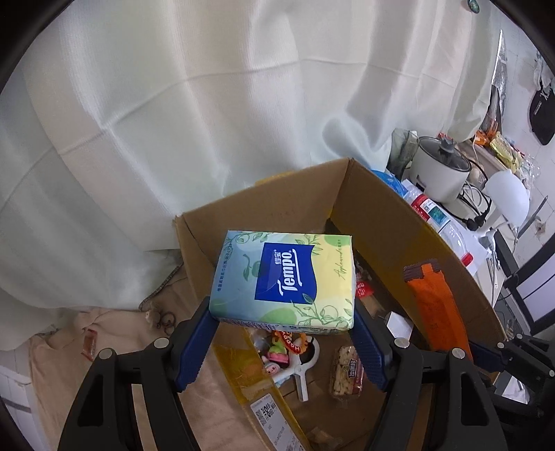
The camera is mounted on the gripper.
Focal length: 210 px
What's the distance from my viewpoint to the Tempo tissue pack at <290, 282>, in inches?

Depth: 3.9 inches.

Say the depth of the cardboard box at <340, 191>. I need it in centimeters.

The camera is 30.7 centimeters from the cardboard box at <340, 191>.

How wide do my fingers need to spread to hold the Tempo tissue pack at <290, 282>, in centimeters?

I'd put it at 5.0 centimeters.

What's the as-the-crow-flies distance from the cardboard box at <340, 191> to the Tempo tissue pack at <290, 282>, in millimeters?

Roughly 242 millimeters.

